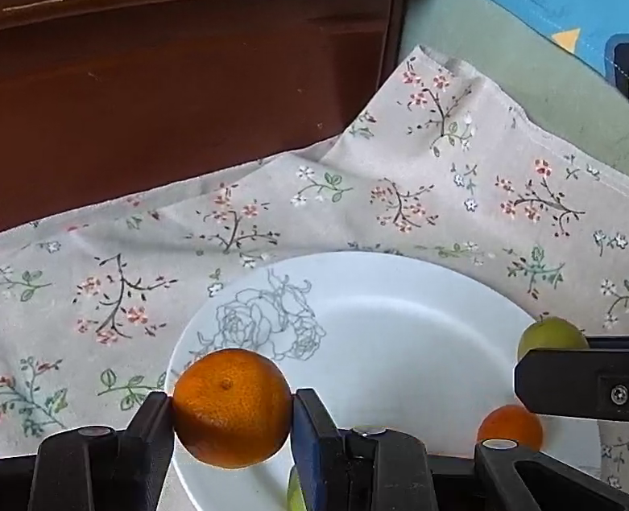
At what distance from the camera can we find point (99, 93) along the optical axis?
0.299 m

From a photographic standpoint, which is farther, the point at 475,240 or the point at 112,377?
the point at 475,240

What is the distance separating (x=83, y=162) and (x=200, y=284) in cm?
9.9

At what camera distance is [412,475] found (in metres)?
0.090

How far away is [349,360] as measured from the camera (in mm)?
290

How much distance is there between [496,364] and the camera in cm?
29.9

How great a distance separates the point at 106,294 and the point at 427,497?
0.811ft

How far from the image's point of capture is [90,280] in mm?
297

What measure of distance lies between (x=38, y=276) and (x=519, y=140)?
11.22 inches

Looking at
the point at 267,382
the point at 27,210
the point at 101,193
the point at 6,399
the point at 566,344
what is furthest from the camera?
the point at 101,193

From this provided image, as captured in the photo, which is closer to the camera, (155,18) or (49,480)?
(49,480)

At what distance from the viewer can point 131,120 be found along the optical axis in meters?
0.322

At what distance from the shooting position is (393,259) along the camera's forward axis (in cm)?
33.9

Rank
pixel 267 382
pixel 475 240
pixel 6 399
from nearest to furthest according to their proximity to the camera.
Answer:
pixel 267 382 → pixel 6 399 → pixel 475 240

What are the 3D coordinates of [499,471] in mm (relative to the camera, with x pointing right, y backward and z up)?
(30, -89, -34)

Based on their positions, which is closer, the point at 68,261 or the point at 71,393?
the point at 71,393

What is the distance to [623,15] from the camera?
0.281 meters

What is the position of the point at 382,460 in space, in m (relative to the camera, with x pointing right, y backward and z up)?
(0.012, -0.097, -0.034)

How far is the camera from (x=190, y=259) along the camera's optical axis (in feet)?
1.051

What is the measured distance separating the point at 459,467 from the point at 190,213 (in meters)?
0.291

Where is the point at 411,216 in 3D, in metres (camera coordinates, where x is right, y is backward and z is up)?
(0.064, -0.395, 0.026)

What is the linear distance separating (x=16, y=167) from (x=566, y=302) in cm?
33.0

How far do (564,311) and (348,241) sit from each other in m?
0.141
